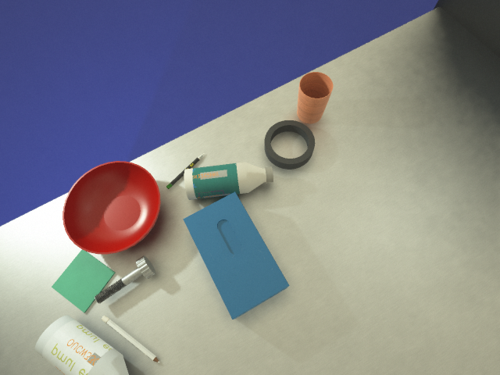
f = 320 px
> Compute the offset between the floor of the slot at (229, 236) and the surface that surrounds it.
~0.4 centimeters
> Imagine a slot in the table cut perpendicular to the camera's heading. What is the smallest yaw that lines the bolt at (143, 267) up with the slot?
~35°
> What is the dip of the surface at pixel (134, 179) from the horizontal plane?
~44°
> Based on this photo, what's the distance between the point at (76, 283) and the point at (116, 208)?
~14.8 centimeters
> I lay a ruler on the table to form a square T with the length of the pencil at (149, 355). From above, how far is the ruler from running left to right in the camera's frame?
~52°
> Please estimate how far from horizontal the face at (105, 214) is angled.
~2°
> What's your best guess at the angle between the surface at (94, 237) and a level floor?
~40°
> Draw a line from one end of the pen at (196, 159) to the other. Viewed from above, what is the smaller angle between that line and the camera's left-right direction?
~48°
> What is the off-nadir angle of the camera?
~22°
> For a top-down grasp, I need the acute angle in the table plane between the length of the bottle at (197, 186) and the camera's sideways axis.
~7°
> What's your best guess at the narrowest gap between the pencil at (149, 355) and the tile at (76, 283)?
~3.3 centimeters
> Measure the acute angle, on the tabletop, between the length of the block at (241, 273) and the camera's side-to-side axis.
~61°
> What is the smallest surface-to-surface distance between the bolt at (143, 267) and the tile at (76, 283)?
~1.2 centimeters
